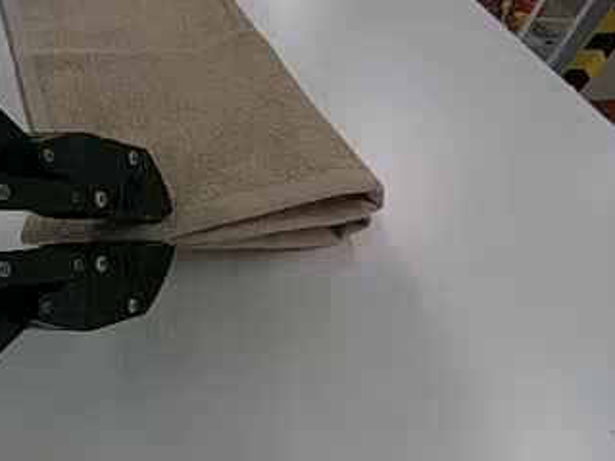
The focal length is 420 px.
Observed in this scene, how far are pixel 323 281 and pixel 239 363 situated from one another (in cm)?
6.6

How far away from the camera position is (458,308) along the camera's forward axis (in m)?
0.242

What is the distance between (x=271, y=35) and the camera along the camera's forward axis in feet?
1.268

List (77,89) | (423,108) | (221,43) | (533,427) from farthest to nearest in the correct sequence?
(423,108), (221,43), (77,89), (533,427)

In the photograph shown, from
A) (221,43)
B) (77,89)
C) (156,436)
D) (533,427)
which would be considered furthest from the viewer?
(221,43)

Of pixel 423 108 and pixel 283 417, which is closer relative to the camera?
pixel 283 417

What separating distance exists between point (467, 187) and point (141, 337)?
0.797ft

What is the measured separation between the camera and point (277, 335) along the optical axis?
212 mm

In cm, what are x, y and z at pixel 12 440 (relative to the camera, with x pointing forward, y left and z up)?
(16.5, 11.6, -8.3)

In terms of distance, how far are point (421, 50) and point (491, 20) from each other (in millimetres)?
158

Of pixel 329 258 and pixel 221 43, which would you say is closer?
pixel 329 258

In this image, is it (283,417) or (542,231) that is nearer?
(283,417)

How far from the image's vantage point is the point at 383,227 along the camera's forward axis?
0.269 meters

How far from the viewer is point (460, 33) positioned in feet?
1.545

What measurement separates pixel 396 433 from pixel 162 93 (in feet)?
0.810

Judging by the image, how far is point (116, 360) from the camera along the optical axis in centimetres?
19.0

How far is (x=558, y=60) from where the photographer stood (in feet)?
6.747

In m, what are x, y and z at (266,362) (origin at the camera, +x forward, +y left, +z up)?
(0.202, 0.020, -0.064)

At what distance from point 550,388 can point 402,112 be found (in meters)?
0.233

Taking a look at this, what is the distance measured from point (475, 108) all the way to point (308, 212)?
237 mm

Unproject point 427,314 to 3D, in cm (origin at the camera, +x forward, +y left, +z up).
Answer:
(23.6, -6.8, -4.7)

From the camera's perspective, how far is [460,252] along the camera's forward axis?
0.268 m

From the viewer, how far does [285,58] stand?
14.50 inches
